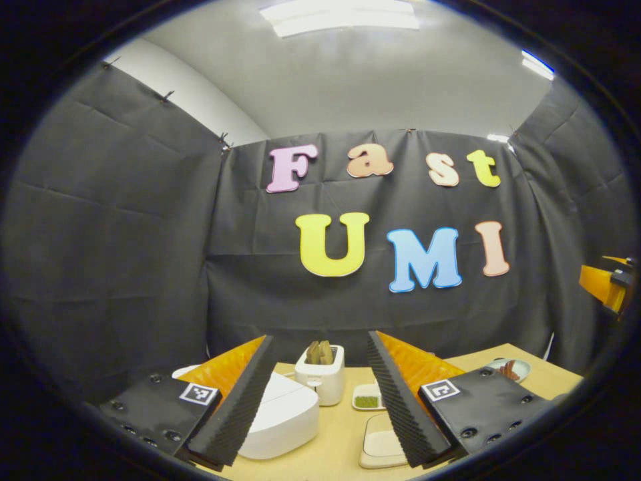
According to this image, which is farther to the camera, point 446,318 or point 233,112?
point 233,112

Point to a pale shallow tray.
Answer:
(381,446)

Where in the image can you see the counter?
(339,447)

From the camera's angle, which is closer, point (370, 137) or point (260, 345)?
point (260, 345)

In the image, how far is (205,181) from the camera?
114.0 centimetres

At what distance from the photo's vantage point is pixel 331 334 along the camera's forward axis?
88.5 centimetres

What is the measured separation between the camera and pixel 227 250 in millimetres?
1078

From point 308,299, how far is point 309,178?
28.60 inches

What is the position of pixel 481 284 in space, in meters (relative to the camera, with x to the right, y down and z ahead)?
(0.712, 0.217, 0.731)

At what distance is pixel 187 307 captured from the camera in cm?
88.0

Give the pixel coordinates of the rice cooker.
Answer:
(282, 417)

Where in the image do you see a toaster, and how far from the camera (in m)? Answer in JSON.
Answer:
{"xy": [320, 375], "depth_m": 0.477}

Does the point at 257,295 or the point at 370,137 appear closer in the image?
the point at 257,295

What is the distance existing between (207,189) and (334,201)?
0.785 m

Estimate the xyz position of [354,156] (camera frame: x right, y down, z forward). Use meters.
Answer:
(0.187, -0.532, 1.096)

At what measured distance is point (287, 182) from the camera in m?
1.152

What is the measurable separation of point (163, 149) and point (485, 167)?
5.661 ft

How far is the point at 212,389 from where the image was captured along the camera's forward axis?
0.210 ft

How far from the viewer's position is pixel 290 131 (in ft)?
9.393

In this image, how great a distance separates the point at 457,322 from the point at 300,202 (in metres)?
1.015

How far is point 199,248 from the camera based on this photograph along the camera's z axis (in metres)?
1.051
